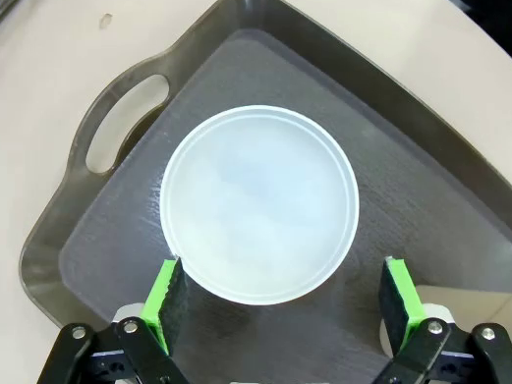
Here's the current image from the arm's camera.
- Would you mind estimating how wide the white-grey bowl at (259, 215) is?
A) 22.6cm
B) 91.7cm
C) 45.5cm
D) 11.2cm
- D
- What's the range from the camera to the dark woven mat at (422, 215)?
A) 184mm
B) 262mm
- B
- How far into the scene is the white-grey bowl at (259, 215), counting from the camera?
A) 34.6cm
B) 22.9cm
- B
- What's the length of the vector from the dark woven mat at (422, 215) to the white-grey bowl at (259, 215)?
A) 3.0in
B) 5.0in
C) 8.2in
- B
